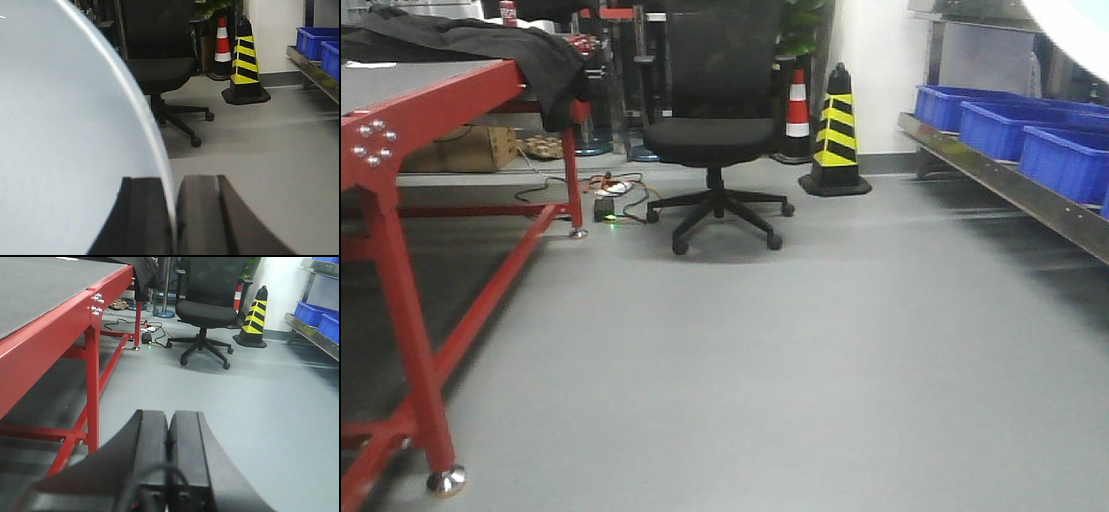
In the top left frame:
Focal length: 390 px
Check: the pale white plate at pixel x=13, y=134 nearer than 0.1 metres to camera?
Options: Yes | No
No
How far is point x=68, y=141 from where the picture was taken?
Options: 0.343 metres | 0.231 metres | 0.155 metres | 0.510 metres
0.155 metres
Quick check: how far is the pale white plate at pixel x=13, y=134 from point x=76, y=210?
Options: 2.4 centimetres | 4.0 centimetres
4.0 centimetres
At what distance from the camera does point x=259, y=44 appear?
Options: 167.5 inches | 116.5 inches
116.5 inches
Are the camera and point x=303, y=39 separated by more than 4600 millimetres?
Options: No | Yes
No
